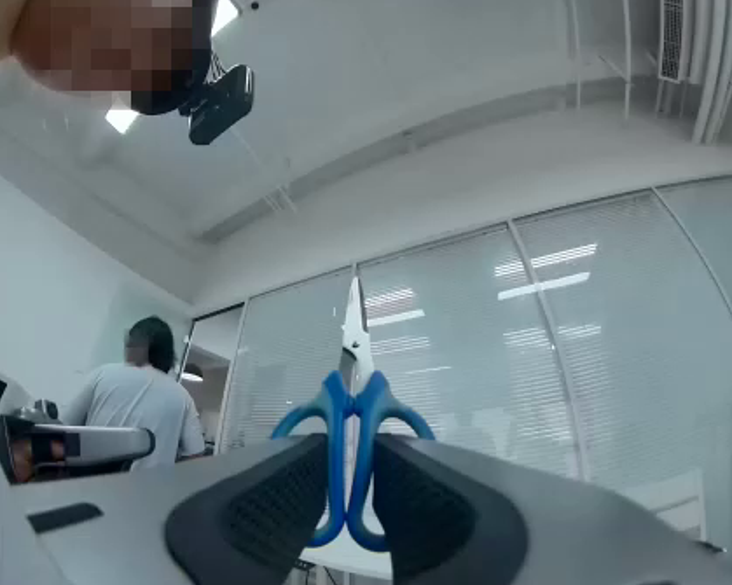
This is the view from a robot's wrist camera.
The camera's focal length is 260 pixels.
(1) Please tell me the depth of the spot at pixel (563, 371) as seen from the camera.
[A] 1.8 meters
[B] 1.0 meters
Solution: B
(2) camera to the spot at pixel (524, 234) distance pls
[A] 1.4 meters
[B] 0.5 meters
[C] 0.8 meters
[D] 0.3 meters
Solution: A
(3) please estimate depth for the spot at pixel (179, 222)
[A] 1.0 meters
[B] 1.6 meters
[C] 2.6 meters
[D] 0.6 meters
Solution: C
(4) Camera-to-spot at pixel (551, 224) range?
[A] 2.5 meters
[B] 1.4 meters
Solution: B
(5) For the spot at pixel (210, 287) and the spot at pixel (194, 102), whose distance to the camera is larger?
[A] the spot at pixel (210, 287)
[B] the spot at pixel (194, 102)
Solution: A
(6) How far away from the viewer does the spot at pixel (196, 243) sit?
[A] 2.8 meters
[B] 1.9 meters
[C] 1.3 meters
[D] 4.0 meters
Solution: A
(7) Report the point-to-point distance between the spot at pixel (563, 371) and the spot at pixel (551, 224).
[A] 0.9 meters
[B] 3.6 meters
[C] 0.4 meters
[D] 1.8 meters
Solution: A
